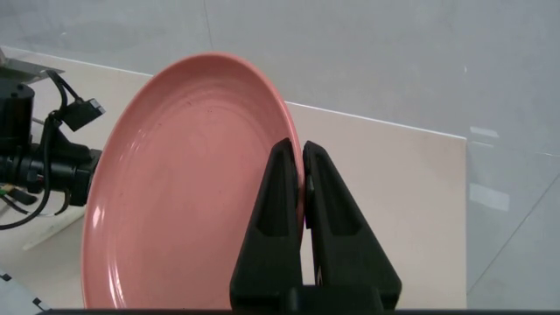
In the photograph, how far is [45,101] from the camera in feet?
2.609

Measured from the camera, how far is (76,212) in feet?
1.456

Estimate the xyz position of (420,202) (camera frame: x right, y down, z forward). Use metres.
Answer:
(0.216, 0.067, 0.421)

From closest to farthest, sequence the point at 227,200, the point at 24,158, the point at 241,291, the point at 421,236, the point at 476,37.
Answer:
1. the point at 241,291
2. the point at 227,200
3. the point at 24,158
4. the point at 421,236
5. the point at 476,37

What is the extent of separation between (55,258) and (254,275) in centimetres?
45.5

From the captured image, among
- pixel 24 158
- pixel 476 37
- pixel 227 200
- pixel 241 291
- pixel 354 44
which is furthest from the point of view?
pixel 354 44

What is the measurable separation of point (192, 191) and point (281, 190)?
0.087m

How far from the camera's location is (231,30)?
69.3 cm

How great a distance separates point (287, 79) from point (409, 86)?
28.0 cm

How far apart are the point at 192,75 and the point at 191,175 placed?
0.058 m

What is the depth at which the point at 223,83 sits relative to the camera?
156mm

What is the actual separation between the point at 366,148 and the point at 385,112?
0.136 m

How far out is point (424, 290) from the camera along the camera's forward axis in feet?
1.050

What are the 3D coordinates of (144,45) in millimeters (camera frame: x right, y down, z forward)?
(-411, -352, 879)

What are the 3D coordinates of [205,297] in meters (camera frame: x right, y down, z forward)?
(-0.036, 0.071, 0.142)

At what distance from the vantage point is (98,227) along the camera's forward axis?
0.605 feet

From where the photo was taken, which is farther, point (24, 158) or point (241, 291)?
point (24, 158)

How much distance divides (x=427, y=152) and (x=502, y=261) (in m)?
0.423

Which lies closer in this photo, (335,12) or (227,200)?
(227,200)

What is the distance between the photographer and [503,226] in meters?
0.629

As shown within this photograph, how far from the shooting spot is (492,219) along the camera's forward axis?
633 millimetres

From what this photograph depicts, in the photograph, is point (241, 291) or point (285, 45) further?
point (285, 45)

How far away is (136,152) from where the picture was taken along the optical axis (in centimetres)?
18.8
